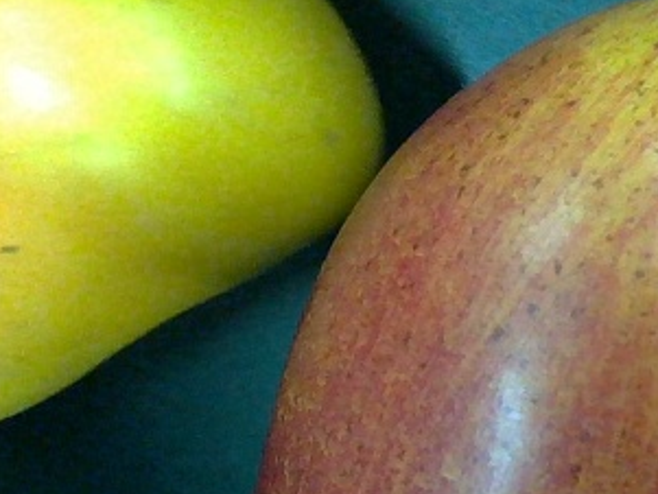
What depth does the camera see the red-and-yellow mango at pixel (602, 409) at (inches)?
2.5 inches

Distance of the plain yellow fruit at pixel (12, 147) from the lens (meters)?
0.094 meters

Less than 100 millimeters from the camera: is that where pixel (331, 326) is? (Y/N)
Y

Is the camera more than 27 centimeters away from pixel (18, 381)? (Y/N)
N

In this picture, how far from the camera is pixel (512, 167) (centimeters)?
7.0 centimeters

